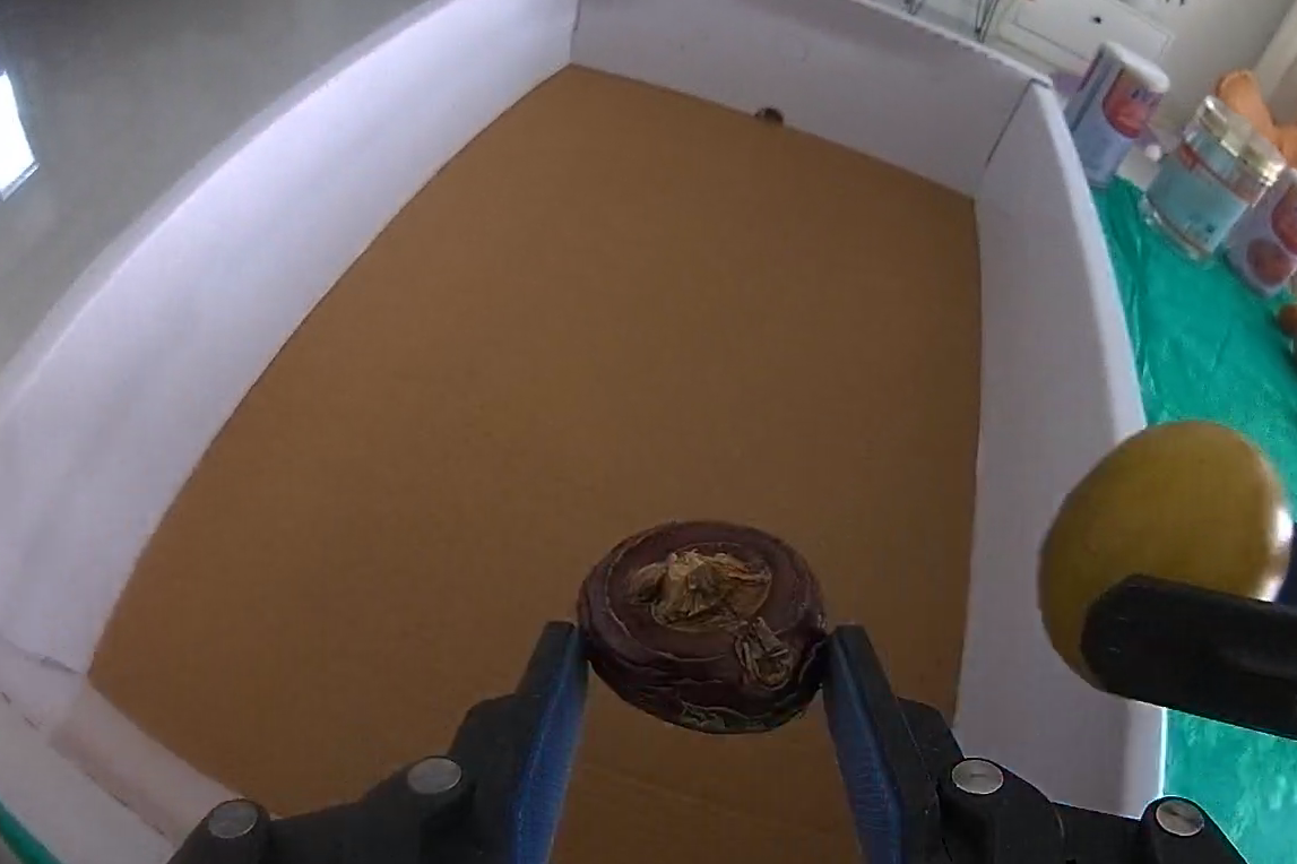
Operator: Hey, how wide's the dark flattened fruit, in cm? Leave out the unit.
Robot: 4.2
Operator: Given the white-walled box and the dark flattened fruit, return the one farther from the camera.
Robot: white-walled box
